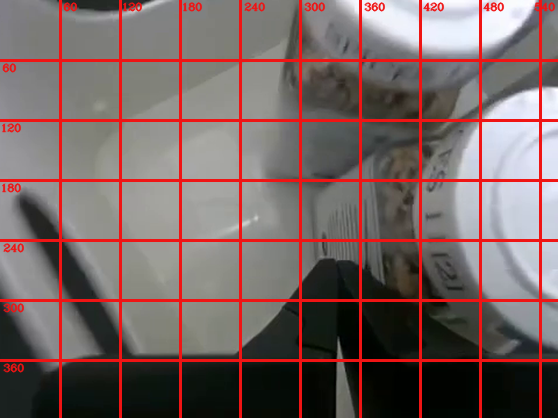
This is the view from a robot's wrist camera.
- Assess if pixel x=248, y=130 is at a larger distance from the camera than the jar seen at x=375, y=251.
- Yes.
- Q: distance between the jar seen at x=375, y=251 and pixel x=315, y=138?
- 4.0 centimeters.
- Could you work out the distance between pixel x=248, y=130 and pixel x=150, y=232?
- 6.1 centimeters.
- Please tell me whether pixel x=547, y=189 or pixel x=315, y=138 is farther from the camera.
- Pixel x=315, y=138.
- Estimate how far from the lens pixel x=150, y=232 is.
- 16.2 centimeters.
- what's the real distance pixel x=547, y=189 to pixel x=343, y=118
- 5.0 centimeters.
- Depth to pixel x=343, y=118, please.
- 9.7 centimeters.
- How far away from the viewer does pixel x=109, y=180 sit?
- 16.3 centimeters.
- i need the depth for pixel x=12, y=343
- 15.2 centimeters.
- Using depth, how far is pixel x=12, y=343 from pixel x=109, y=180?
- 7.4 centimeters.
